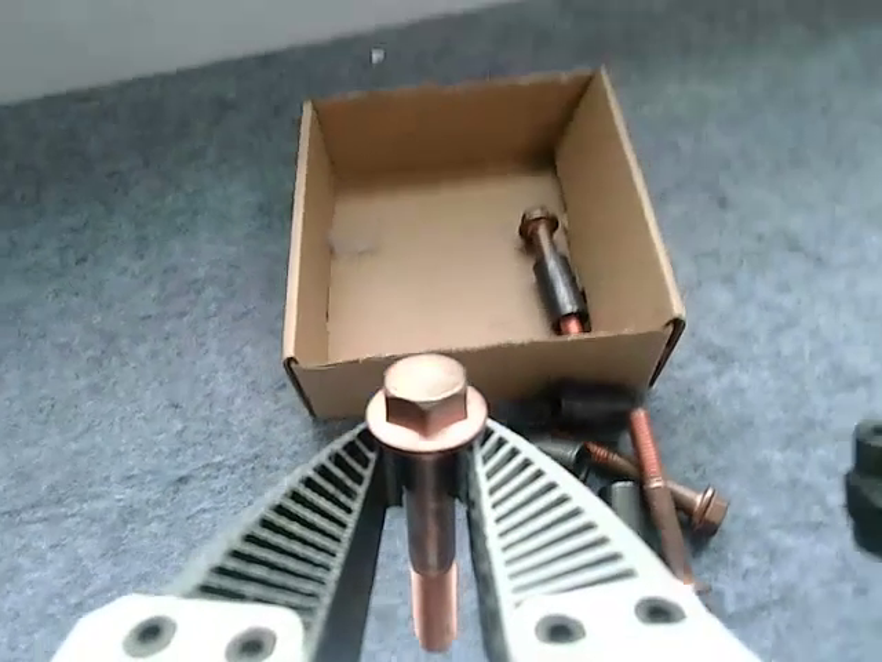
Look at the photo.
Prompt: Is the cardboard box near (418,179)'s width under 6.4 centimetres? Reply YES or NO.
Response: NO

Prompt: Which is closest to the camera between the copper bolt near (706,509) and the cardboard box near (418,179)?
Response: the copper bolt

